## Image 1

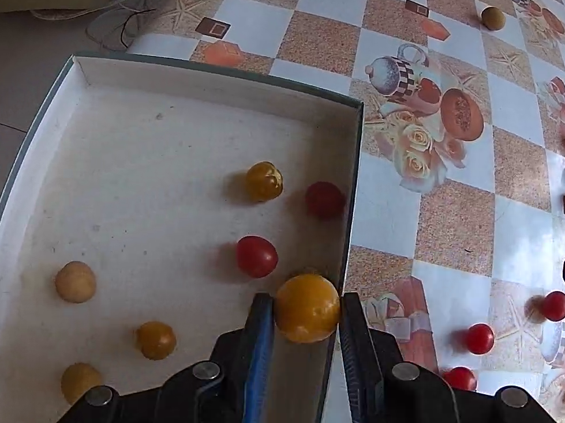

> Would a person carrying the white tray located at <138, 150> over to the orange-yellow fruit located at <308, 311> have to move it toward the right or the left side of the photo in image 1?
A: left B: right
B
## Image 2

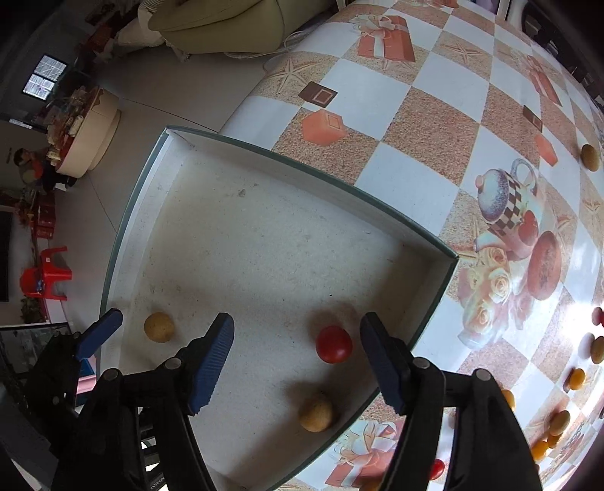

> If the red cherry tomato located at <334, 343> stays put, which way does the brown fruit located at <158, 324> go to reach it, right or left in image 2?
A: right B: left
A
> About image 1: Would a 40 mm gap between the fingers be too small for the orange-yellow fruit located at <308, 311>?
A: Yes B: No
B
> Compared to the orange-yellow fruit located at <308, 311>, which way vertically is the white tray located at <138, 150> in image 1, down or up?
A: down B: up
B
